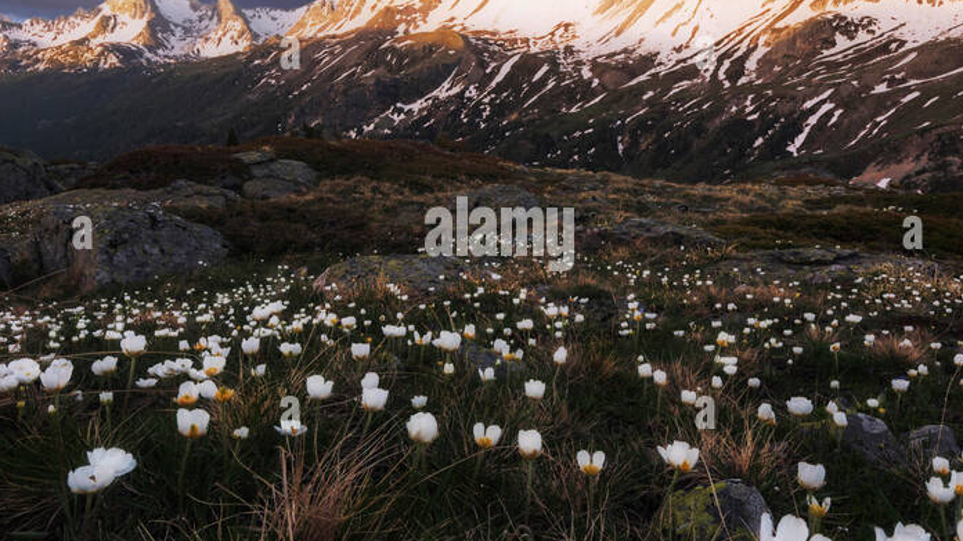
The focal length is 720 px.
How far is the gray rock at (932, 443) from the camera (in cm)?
450.0
